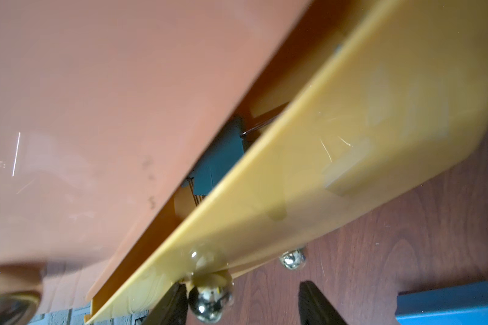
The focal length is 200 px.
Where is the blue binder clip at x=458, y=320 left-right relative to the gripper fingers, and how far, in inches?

right: 4.7

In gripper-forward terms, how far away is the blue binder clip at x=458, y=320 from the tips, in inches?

0.3

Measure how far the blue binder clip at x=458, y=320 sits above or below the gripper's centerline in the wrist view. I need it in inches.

down: 1.2

